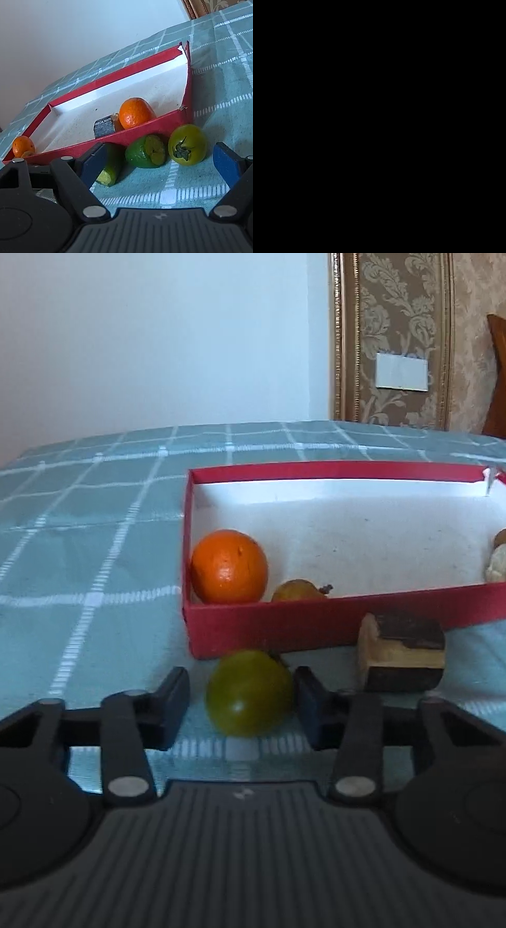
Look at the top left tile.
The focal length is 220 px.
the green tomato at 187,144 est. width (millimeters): 32
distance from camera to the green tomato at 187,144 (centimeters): 16.6
